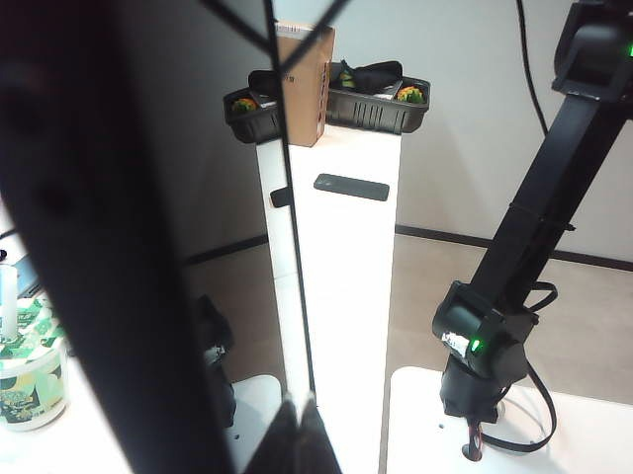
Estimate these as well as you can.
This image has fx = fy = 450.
farther of the phone @ (352,187) and point (448,449) = The phone @ (352,187).
measured depth of point (350,92) = 1.42 m.
point (363,141) distance to camera = 1.32 m.
